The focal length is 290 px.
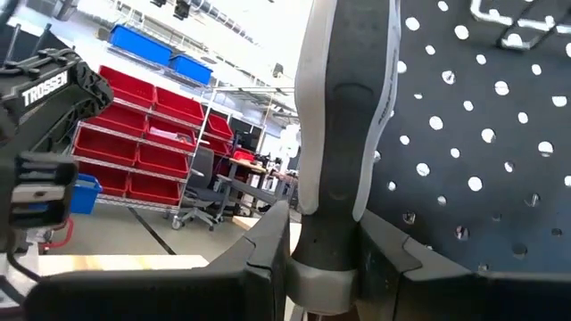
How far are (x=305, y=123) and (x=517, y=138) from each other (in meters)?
0.127

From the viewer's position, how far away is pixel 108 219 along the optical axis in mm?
2921

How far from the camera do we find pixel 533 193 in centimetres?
13.8

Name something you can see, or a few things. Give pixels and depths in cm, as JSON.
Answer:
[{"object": "perforated panel", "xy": [483, 152], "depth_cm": 14.5}, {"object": "grey-and-white handle", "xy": [343, 116], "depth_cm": 7.5}]

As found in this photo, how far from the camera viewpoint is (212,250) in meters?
2.962

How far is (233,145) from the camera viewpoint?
4197mm

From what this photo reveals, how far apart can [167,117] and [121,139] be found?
20.36 inches

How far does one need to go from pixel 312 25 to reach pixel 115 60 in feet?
12.182

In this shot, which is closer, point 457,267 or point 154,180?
point 457,267

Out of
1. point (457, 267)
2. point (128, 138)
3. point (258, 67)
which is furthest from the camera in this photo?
point (258, 67)

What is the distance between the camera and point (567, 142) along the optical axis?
13.7 cm

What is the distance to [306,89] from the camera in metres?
0.077

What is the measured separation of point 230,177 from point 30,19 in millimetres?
3066

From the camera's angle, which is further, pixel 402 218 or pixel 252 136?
pixel 252 136

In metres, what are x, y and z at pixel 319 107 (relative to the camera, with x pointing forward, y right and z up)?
(0.076, 0.009, 0.014)

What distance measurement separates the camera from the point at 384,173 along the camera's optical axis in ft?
0.509

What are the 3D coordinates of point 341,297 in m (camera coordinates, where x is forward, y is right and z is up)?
(0.078, 0.015, -0.037)

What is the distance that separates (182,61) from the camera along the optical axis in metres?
3.212
